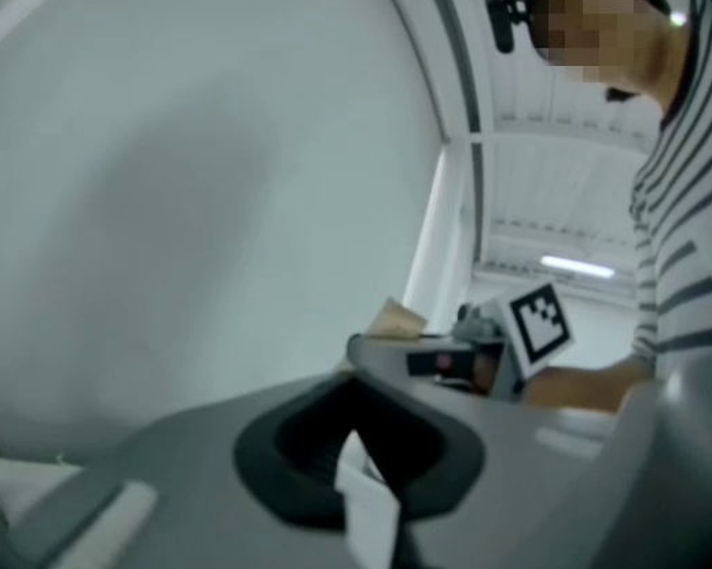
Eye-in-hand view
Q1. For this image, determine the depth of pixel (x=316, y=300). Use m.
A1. Roughly 0.545 meters

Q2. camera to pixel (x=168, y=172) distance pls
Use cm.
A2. Roughly 20.3 centimeters

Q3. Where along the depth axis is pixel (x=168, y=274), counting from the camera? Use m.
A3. Roughly 0.241 meters

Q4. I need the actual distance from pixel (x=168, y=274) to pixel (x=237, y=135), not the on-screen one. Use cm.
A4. Roughly 25.1 centimeters

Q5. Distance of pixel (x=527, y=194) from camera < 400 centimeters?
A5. Yes

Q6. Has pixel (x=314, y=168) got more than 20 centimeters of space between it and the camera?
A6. Yes

